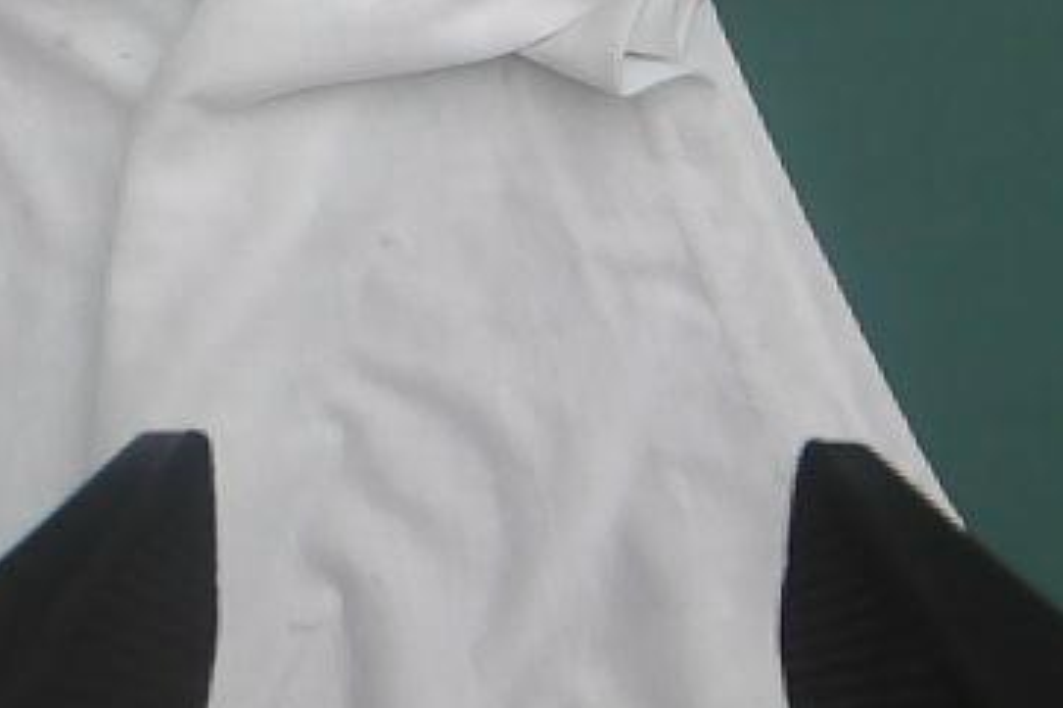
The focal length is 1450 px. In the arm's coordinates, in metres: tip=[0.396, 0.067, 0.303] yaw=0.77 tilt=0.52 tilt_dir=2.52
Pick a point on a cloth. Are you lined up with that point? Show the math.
Cloth: pixel (27, 107)
Where the gripper would land: (577, 439)
Error right in the image ≈ -0.136 m
Error up in the image ≈ 0.077 m
Image right, in the arm's axes = (cos(yaw), sin(yaw)) = (cos(0.77), sin(0.77)) = (0.718, 0.696)
Image up, in the arm's axes = (-sin(yaw), cos(yaw)) = (-0.696, 0.718)
Move = error right × image right + error up × image up = -0.136 × (0.718, 0.696) + 0.077 × (-0.696, 0.718) = (-0.151, -0.039) m
New position = tip + move = (0.396, 0.067) + (-0.151, -0.039) = (0.245, 0.028) m
Length of the move = √((-0.151)² + (-0.039)²) = 0.156 m
Lined up (within 0.02 m)? 0.156 ≥ 0.02, so no
